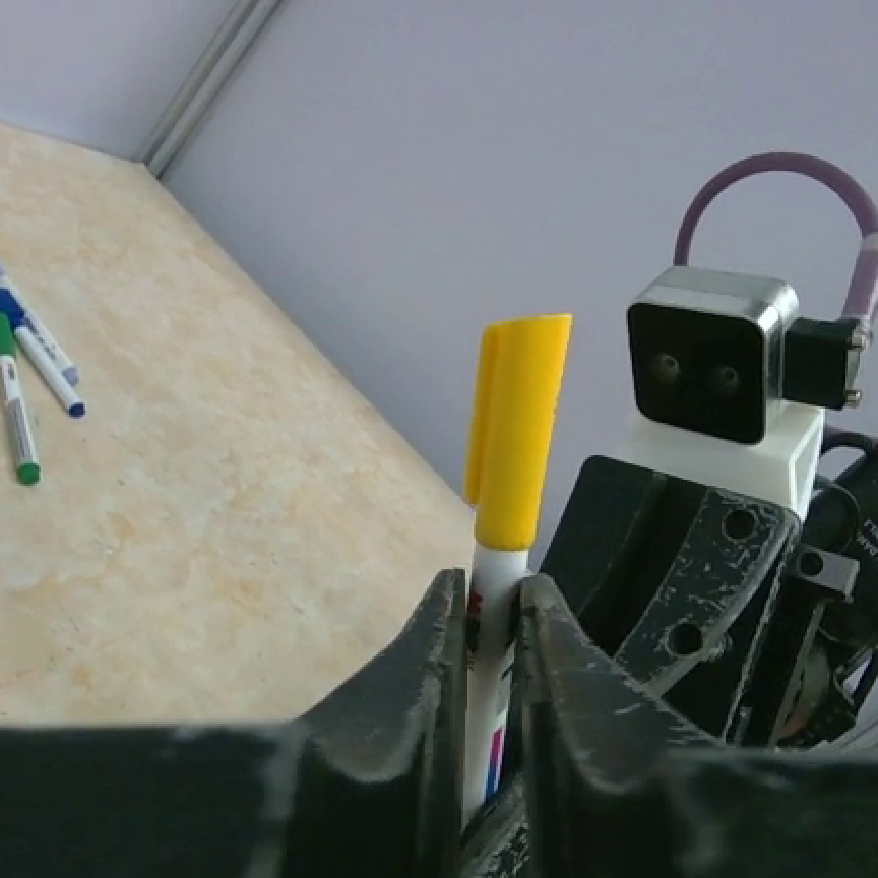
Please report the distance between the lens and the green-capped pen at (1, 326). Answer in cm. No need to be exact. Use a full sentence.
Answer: The green-capped pen at (1, 326) appears at a camera distance of 48 centimetres.
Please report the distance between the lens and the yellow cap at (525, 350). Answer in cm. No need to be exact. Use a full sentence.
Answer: The yellow cap at (525, 350) appears at a camera distance of 13 centimetres.
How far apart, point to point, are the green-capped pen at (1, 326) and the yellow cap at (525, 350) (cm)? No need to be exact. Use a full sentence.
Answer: Measured point to point, the green-capped pen at (1, 326) and the yellow cap at (525, 350) are 48 centimetres apart.
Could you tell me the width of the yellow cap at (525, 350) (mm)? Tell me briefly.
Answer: Measured across, the yellow cap at (525, 350) comes to 14 millimetres.
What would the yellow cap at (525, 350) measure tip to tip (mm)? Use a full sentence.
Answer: Tip to tip, the yellow cap at (525, 350) measures about 38 millimetres.
